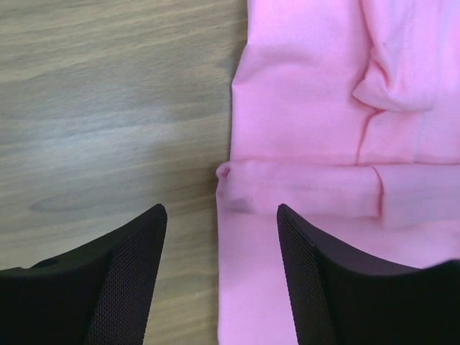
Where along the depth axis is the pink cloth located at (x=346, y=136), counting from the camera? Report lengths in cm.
Looks like 20.7 centimeters.
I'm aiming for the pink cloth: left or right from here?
Hmm, right.
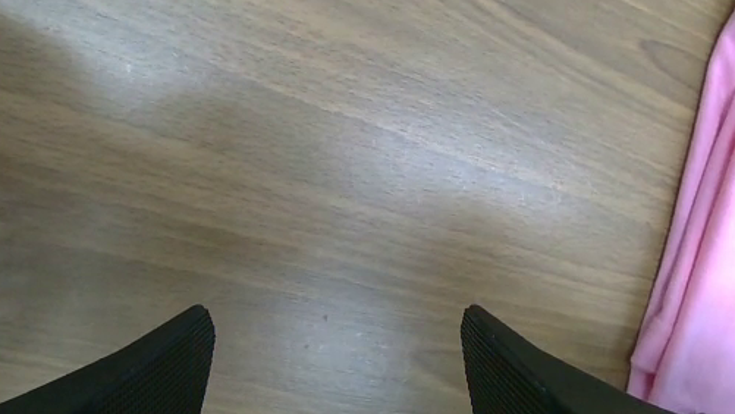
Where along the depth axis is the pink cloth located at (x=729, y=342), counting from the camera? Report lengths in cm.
Looks like 26.3 centimeters.
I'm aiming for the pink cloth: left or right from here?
Hmm, right.
